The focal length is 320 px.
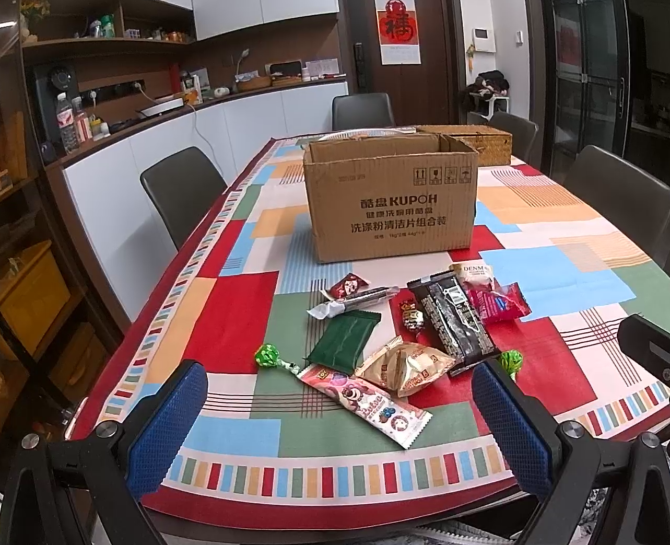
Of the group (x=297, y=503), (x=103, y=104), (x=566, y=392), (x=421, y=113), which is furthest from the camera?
(x=421, y=113)

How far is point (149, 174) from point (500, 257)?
96.5 centimetres

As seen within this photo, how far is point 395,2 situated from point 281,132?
147.9 centimetres

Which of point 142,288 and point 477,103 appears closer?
point 142,288

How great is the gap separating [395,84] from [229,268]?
2.47m

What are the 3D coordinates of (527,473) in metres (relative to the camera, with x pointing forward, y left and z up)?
(0.061, -0.050, -0.053)

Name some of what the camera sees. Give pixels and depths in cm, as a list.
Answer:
- long dark brown bar (453,321): 31.1 cm
- gold packet (406,368): 25.5 cm
- dark green packet (343,339): 32.5 cm
- counter (187,125): 146.9 cm
- open cardboard box (390,200): 40.6 cm
- pink wafer bar (364,404): 25.9 cm

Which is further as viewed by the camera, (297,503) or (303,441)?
(303,441)

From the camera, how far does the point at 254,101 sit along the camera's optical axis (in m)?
1.97

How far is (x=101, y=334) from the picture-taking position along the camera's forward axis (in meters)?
1.01

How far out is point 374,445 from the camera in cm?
23.5

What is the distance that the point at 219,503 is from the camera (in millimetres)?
197

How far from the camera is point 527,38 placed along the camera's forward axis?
141.8 centimetres

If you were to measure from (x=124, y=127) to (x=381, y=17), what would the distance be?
2070mm

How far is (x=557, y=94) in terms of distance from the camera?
57.59 inches

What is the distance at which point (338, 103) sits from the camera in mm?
1804

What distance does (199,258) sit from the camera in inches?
20.40

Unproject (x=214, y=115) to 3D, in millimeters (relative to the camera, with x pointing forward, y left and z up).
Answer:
(1822, 791, 1028)
